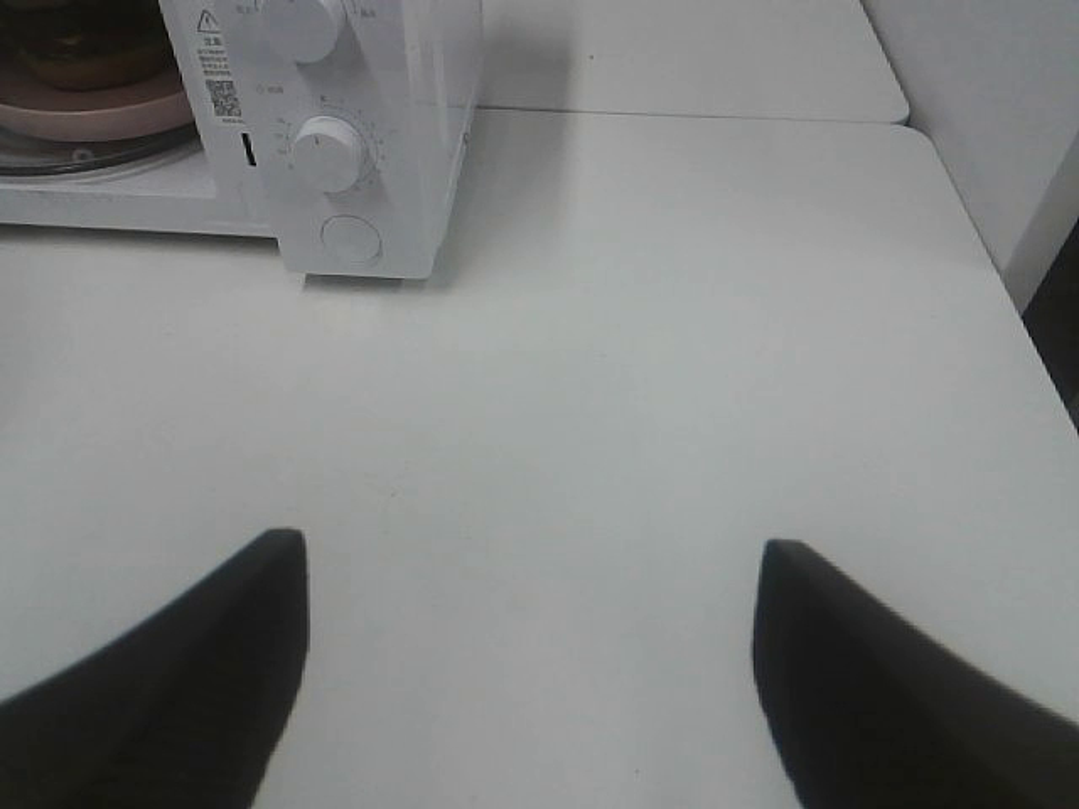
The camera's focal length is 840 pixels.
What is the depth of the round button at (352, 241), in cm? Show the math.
Real size: about 3.5 cm
Edges: (322, 241), (380, 241)
Size in pixels = 380 - 322 = 58 px
Distance from the camera = focal length * real size / size in pixels = 840 * 3.5 / 58 = 50.7 cm
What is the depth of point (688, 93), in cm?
71.7
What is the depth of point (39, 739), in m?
0.066
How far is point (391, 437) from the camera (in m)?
0.455
